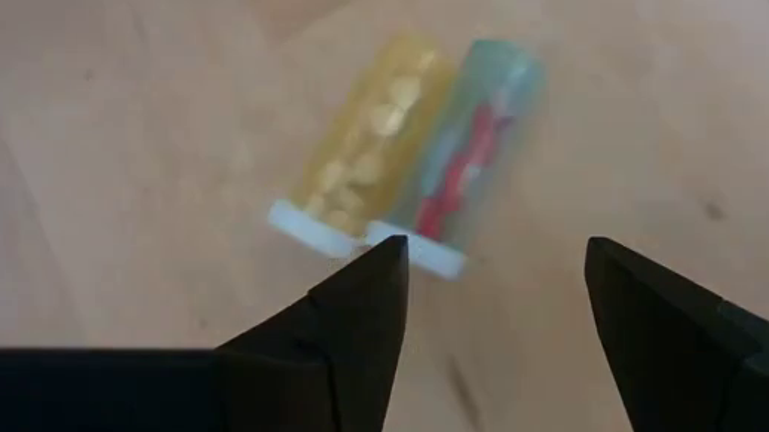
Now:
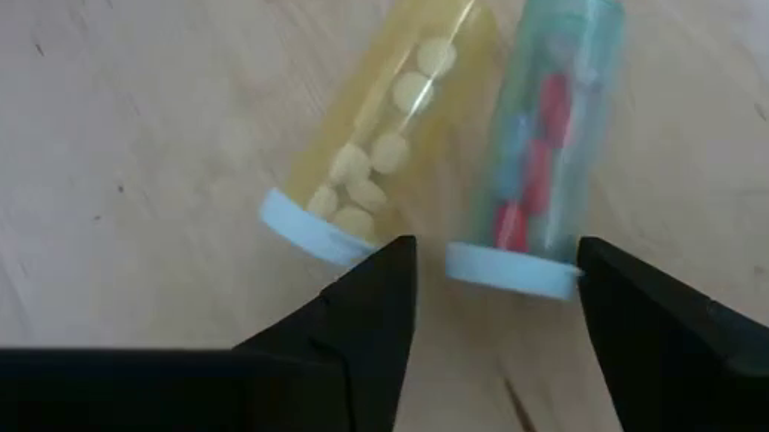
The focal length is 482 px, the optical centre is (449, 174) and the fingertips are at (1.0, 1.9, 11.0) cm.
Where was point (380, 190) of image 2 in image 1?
[358, 197]
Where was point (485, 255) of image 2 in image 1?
[415, 243]
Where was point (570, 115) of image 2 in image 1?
[490, 140]
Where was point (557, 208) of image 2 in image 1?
[468, 211]
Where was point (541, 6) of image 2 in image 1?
[474, 55]
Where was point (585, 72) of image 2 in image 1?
[502, 107]
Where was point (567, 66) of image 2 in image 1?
[491, 103]
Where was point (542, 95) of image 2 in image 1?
[469, 124]
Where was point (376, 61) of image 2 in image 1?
[360, 95]
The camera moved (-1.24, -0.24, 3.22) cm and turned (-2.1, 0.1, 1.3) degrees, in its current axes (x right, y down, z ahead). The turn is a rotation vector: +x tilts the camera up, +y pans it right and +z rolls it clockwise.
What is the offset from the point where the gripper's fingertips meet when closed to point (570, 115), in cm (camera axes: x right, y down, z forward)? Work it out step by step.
In image 1: (490, 140)
Lens distortion: small
Without the rotation = (490, 140) rotated by (2.1, -0.1, -1.3) degrees = (488, 121)
Disparity in x = 488 − 570 = -82 px
Pixels from centre = 488 − 449 = 39 px
Depth = (focal length × move right − pixels from centre × move ahead) / disparity = (482 × (-1.24) − 39 × 3.22) / (-82) = (-597.68 − 125.58) / (-82) = -723.26 / (-82) = 8.8 cm
Right of the camera = (x − centre x) × depth / focal length = (570 − 449) × 8.8 / 482 = 2.2 cm
Down from the camera = (y − centre y) × depth / focal length = (115 − 174) × 8.8 / 482 = -1.1 cm
From the fingertips = (right, down, depth) − fingertips = (2.2, -1.1, 8.8) − (1.0, 1.9, 11.0) = (1.2, -3.0, -2.2) cm
Between the fingers? no
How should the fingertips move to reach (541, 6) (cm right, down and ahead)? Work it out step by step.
In image 1: (474, 55)
Lens distortion: small
Without the rotation = (474, 55) rotated by (2.1, -0.1, -1.3) degrees = (470, 36)
Disparity in x = 470 − 541 = -71 px
Pixels from centre = 470 − 449 = 21 px
Depth = (focal length × move right − pixels from centre × move ahead) / disparity = (482 × (-1.24) − 21 × 3.22) / (-71) = (-597.68 − 67.62) / (-71) = -665.3 / (-71) = 9.4 cm
Right of the camera = (x − centre x) × depth / focal length = (541 − 449) × 9.4 / 482 = 1.8 cm
Down from the camera = (y − centre y) × depth / focal length = (6 − 174) × 9.4 / 482 = -3.3 cm
From the fingertips = (right, down, depth) − fingertips = (1.8, -3.3, 9.4) − (1.0, 1.9, 11.0) = (0.8, -5.2, -1.6) cm
Between the fingers? no
